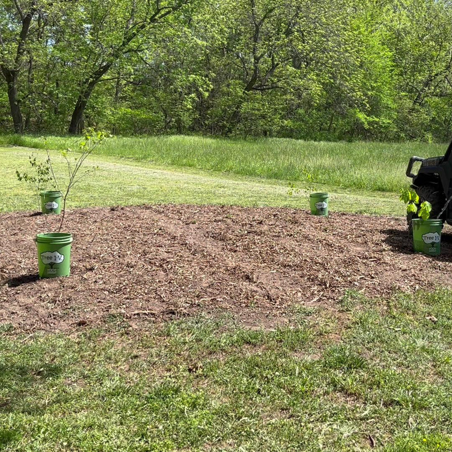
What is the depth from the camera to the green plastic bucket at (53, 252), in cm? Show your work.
Edges: (53, 232), (53, 277)
Real span parallel to the image plane: about 36.0 cm
Apparent span = 277 - 232 = 45 px
Focal length: about 530 px
Distance from the camera = focal length * real span / apparent span = 530 * 36.0 / 45 = 424.0 cm
